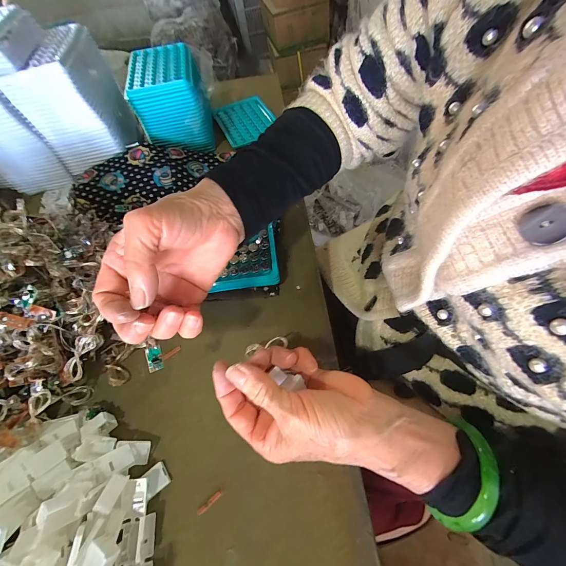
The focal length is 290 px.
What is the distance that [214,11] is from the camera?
1514 mm

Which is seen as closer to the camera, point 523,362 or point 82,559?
point 523,362

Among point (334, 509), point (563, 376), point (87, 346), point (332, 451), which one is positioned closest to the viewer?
point (563, 376)

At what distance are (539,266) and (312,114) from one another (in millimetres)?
239

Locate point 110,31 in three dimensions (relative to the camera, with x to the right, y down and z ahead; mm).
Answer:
(-908, -1320, 1531)

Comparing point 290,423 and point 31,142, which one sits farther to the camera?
point 31,142

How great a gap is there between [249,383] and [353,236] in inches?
12.87

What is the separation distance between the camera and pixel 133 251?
189 millimetres

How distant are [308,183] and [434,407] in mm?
265

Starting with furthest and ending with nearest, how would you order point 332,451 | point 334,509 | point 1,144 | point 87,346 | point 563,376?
point 1,144 → point 87,346 → point 334,509 → point 332,451 → point 563,376

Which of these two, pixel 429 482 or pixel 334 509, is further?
pixel 334 509

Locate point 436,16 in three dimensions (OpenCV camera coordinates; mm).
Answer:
(105, -181, 198)

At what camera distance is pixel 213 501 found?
239 millimetres

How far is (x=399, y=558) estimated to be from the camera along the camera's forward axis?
0.57m

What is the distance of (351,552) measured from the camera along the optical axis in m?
0.22

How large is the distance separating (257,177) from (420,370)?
24.9cm

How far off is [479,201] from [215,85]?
61.6 cm

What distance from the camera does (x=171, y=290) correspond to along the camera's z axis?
9.29 inches

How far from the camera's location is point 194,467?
0.834ft

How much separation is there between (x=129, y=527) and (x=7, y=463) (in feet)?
0.37

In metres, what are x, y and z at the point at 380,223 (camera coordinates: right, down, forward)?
(0.133, -0.082, 0.398)

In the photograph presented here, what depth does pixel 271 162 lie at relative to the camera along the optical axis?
0.26m

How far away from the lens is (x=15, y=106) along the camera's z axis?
0.37m
